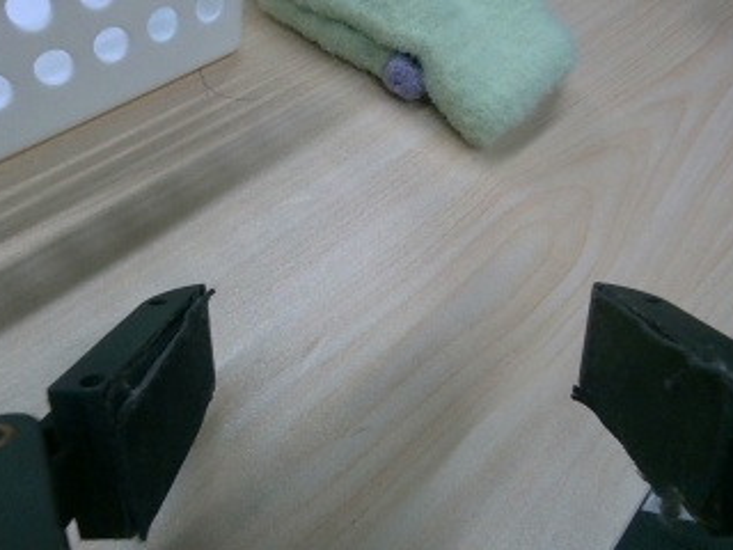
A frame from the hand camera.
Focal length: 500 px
The camera depth at the spot at [585, 454] is five inches.
Going straight from the spot at [202, 218] to the spot at [644, 420] covers four inches.
When the spot at [644, 420] and the spot at [330, 216] are compared by distance to the camera, the closer is the spot at [644, 420].
Checking the spot at [663, 42] against the spot at [592, 104], the farther from the camera turns out to be the spot at [663, 42].
The depth of the spot at [667, 26] is nine inches.
By my estimate, the spot at [202, 218] is five inches from the camera.
The direct distance between the spot at [663, 42] and the spot at [330, 216] works out to seven inches.
